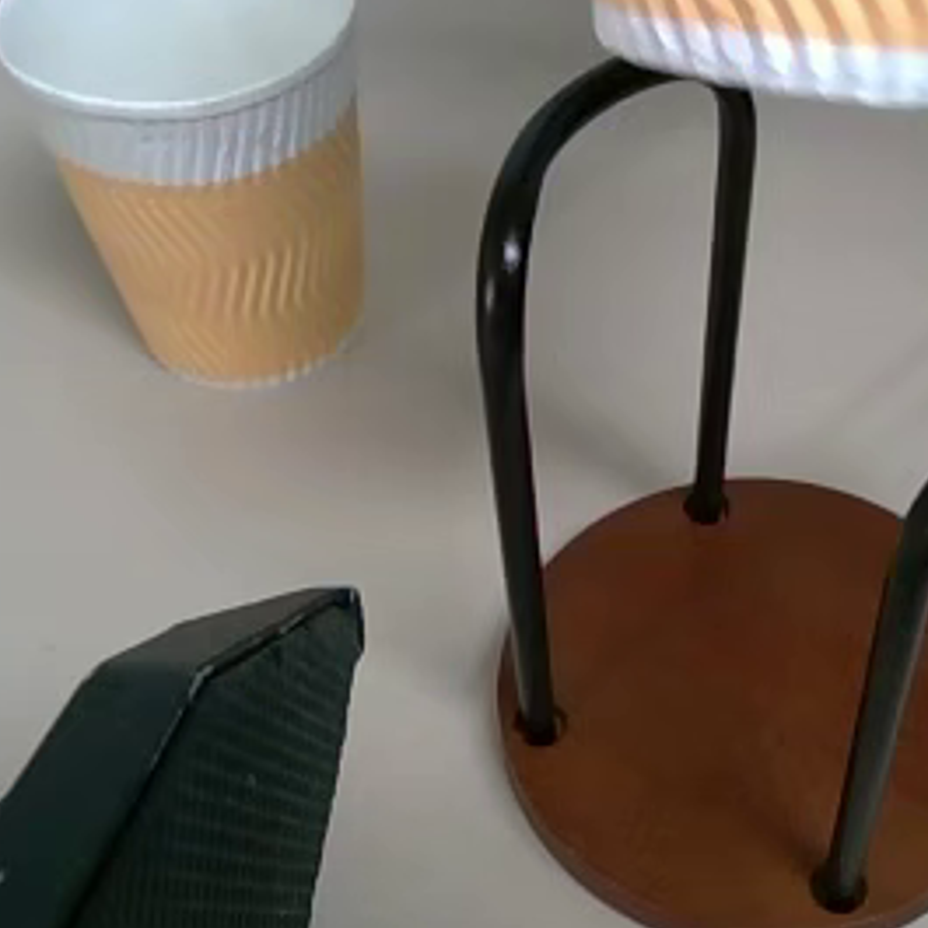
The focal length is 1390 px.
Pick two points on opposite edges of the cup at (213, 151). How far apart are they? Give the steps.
Physical span ≈ 5.9 cm
Edge pixels: (58, 158), (356, 146)
Span in the image = √((356 − 58)² + (158 − 146)²) = 298 px
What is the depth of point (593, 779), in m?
0.261
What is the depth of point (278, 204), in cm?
28.9
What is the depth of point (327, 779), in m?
0.100
